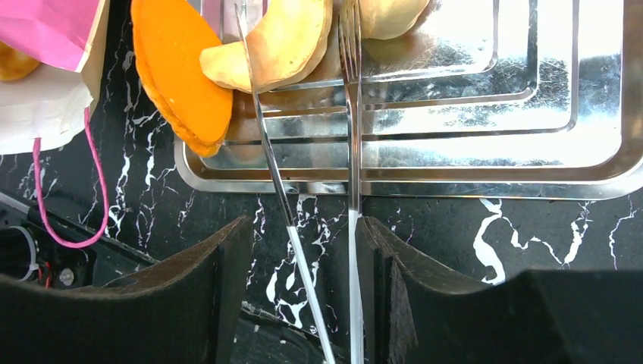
A tray lid slides in from the camera's right side. Which is hidden first: the orange-brown fake bread @ [175, 34] or the orange fake bread @ [19, 64]? The orange-brown fake bread
If the orange-brown fake bread @ [175, 34] and the orange fake bread @ [19, 64] were accidentally swapped, on which side of the orange fake bread @ [19, 64] would the orange-brown fake bread @ [175, 34] then be, left or right? Left
